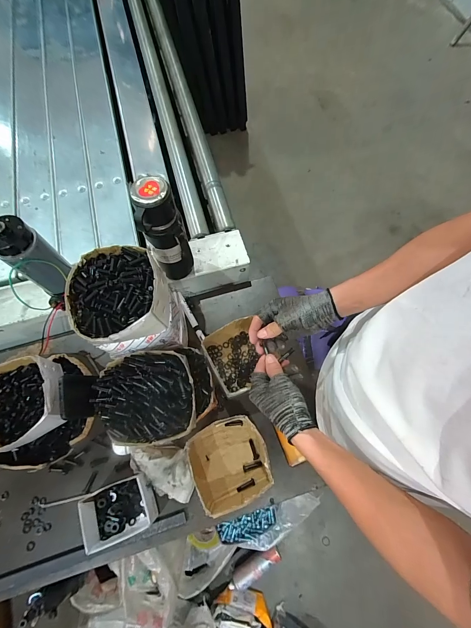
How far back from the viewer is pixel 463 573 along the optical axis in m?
0.256

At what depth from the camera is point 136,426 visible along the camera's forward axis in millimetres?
447

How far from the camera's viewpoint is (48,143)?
2.574 feet

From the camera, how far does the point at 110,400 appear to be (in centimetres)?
46.4

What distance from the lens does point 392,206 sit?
1743mm

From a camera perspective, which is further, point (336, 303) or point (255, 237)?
point (255, 237)

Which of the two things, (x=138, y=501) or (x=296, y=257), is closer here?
(x=138, y=501)

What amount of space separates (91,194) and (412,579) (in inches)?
36.45

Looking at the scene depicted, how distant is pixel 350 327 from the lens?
533 mm

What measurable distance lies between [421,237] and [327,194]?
1492 millimetres

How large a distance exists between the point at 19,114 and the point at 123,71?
42.8cm

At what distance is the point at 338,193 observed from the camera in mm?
1696

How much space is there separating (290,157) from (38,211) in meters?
1.468

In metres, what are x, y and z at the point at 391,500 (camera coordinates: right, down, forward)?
(0.179, 0.214, 0.320)

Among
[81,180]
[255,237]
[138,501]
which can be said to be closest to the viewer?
[138,501]

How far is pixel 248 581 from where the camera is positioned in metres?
0.958

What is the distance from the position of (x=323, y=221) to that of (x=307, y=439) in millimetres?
1543

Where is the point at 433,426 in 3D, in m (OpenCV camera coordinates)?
(0.195, 0.111, 0.276)

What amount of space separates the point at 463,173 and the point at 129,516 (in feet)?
8.027

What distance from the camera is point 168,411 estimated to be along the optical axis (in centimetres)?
45.1

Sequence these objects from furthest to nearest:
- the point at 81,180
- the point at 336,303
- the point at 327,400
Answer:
1. the point at 81,180
2. the point at 327,400
3. the point at 336,303

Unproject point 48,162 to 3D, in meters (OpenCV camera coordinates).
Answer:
(-0.514, -0.418, 0.765)
